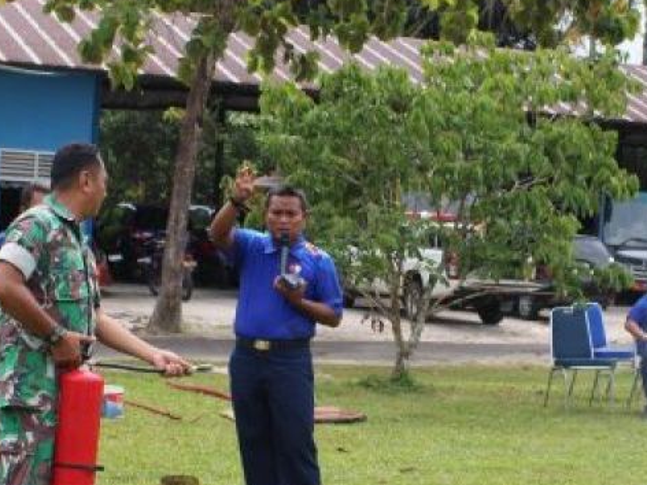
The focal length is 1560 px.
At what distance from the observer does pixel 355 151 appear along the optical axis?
566 inches

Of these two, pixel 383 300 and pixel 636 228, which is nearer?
pixel 383 300

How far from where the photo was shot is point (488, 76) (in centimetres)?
1428

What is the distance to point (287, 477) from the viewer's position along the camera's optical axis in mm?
7430

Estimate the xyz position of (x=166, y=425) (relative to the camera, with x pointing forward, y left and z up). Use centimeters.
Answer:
(1158, 117, -136)

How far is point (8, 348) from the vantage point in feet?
18.0

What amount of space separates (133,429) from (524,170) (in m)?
4.90

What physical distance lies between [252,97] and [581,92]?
11635 mm

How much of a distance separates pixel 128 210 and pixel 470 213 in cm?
1466

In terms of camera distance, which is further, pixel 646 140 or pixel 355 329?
pixel 646 140

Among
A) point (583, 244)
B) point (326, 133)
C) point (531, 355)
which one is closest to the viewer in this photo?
point (326, 133)

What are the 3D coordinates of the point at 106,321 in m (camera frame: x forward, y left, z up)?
(5.92, 0.82, -0.30)

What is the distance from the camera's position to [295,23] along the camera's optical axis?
54.0 ft

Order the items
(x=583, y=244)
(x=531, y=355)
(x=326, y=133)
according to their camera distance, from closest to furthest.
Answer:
(x=326, y=133) → (x=531, y=355) → (x=583, y=244)

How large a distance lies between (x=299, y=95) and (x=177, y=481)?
7.26 m

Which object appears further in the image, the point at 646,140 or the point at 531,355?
the point at 646,140

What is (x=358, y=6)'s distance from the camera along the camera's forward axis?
15.5 meters

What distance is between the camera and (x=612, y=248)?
95.2 feet

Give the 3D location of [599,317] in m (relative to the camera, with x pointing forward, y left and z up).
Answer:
(14.96, -2.67, -0.72)

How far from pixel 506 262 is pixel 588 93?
177cm

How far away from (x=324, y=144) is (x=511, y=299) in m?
12.5

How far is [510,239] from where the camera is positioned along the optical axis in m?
14.4

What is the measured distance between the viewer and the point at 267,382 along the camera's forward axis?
24.4 feet
